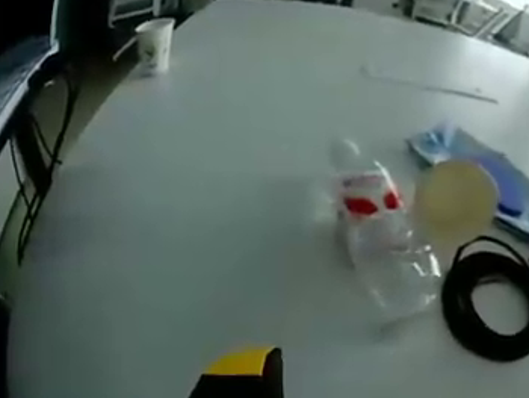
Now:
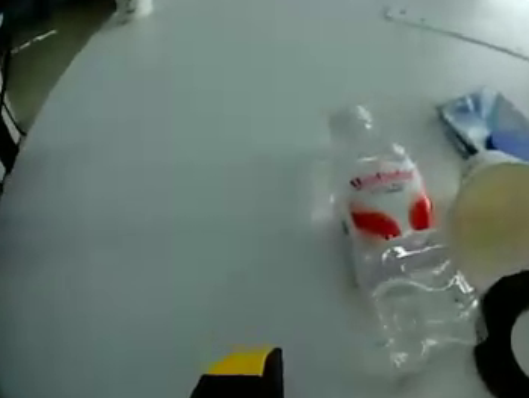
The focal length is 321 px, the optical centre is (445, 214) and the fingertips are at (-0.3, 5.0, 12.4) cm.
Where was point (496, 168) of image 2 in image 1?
[442, 166]
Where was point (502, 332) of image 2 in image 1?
[466, 295]
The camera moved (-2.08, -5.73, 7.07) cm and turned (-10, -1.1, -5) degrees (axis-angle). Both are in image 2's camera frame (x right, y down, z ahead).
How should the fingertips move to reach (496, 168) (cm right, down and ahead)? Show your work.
Same point in image 1: (442, 166)
Lens distortion: small
With the camera's turn undone = (442, 166) rotated by (10, 1.1, 5) degrees = (455, 107)
Shift in y = 107 − 168 = -61 px
Pixels from centre = 107 − 214 = -107 px
Depth = (focal length × move down − pixels from centre × move ahead) ÷ shift = (321 × (-5.73) − (-107) × 7.07) ÷ (-61) = (-1839.33 − (-756.49)) ÷ (-61) = -1082.84 ÷ (-61) = 17.8 cm
Right of the camera = (x − centre x) × depth ÷ focal length = (496 − 445) × 17.8 ÷ 321 = 2.8 cm
Down from the camera = (y − centre y) × depth ÷ focal length = (168 − 214) × 17.8 ÷ 321 = -2.6 cm
Offset = (right, down, depth) − fingertips = (2.8, -2.6, 17.8) − (-0.3, 5.0, 12.4) = (3.1, -7.6, 5.4) cm
If I closed now, would that point be between the fingertips? no
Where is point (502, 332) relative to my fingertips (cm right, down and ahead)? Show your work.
Same point in image 1: (466, 295)
Lens distortion: small
With the camera's turn undone = (466, 295) rotated by (10, 1.1, 5) degrees = (467, 239)
Shift in y = 239 − 332 = -93 px
Pixels from centre = 239 − 214 = 25 px
Depth = (focal length × move down − pixels from centre × move ahead) ÷ shift = (321 × (-5.73) − 25 × 7.07) ÷ (-93) = (-1839.33 − 176.75) ÷ (-93) = -2016.08 ÷ (-93) = 21.7 cm
Right of the camera ≈ 4.1 cm
Down from the camera ≈ 8.4 cm
Offset = (right, down, depth) − fingertips = (4.1, 8.4, 21.7) − (-0.3, 5.0, 12.4) = (4.4, 3.4, 9.3) cm
If I closed now, would that point be between the fingertips? no
